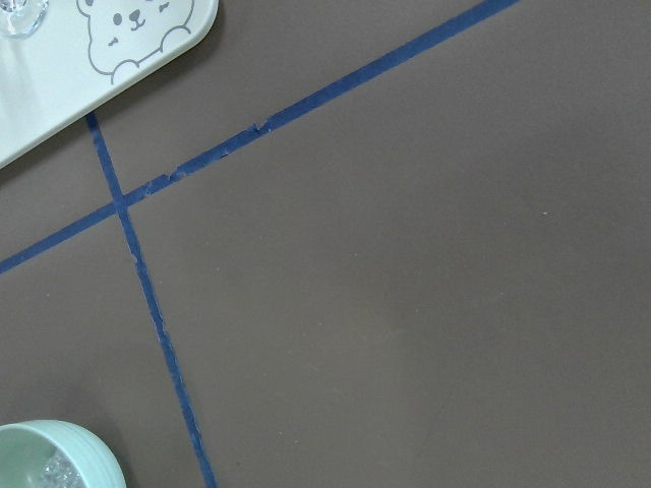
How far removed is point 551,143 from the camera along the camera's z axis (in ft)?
0.89

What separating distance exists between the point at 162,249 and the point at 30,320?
152mm

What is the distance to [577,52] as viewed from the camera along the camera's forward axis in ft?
0.87

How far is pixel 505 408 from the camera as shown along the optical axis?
280mm

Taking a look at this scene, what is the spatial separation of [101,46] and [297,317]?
26.6 cm

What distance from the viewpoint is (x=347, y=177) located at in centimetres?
31.0

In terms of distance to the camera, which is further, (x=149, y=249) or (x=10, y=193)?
(x=10, y=193)

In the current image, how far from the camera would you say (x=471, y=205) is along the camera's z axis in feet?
0.94

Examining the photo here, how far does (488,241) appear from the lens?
282 mm

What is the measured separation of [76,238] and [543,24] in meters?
0.37

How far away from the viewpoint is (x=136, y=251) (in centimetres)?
36.6

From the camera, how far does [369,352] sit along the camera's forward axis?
12.08 inches

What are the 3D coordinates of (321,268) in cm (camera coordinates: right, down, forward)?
(-0.3, 1.8, 31.7)

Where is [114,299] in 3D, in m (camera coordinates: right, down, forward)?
(-0.169, 0.045, 0.374)

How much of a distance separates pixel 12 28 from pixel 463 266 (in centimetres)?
42.3

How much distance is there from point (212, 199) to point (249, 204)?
0.03 m

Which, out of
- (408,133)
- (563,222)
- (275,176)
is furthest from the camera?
(275,176)

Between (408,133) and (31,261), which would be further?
(31,261)

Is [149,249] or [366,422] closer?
[366,422]

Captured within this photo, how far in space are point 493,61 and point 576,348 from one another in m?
0.17

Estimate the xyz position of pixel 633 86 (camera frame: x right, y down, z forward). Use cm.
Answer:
(16.8, -8.5, 25.6)

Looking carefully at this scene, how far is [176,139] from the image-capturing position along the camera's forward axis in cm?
35.2

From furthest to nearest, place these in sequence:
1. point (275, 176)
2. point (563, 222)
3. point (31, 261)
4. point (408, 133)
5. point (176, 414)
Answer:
point (31, 261), point (176, 414), point (275, 176), point (408, 133), point (563, 222)
